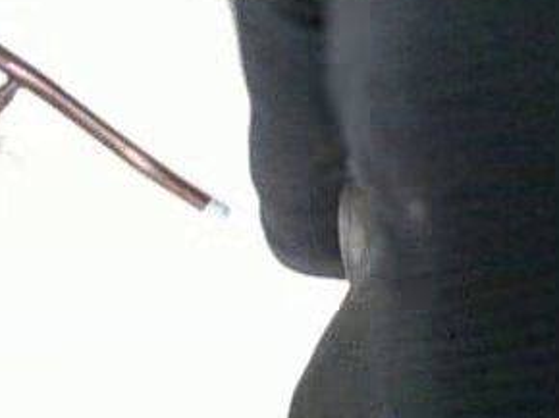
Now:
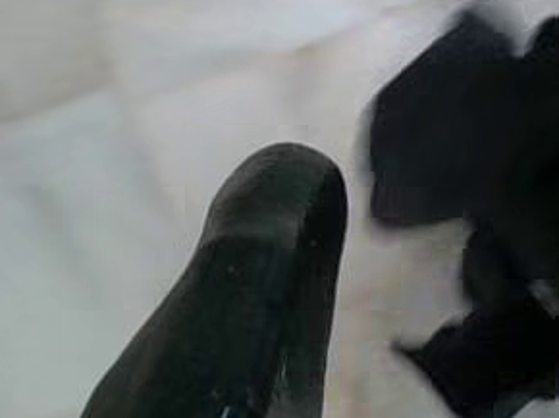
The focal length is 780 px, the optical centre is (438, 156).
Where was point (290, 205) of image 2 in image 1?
on the gripper
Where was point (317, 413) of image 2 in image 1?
on the gripper
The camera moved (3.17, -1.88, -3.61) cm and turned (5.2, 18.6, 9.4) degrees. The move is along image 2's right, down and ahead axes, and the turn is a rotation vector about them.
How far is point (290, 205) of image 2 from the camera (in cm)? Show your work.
Match in image 1: it moves with the camera, so can't triangulate
Estimated depth ≈ 8.1 cm
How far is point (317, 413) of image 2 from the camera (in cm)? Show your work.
Match in image 1: it moves with the camera, so can't triangulate
Estimated depth ≈ 8.0 cm
